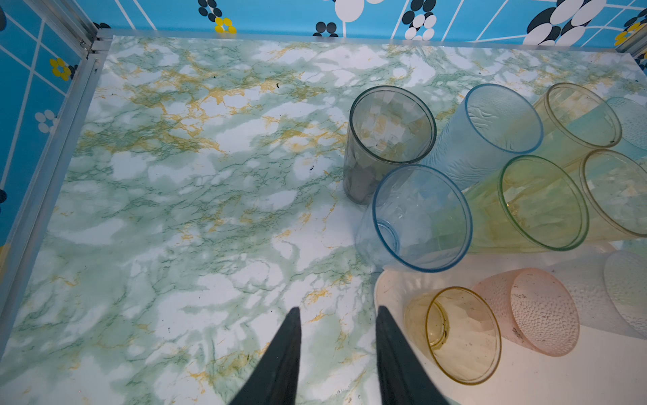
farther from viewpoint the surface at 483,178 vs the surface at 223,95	the surface at 223,95
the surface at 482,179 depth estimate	0.259 m
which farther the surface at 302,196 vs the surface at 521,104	the surface at 302,196
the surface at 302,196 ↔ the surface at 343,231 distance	0.075 m
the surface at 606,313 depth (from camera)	0.220 m
